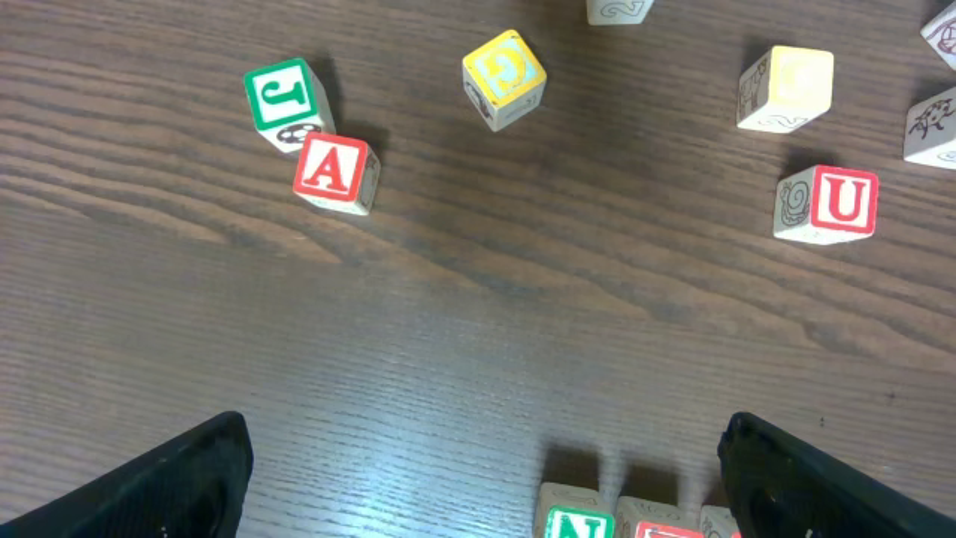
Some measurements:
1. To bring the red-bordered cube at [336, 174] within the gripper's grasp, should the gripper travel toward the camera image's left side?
Yes
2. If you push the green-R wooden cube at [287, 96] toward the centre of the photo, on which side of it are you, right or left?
Left
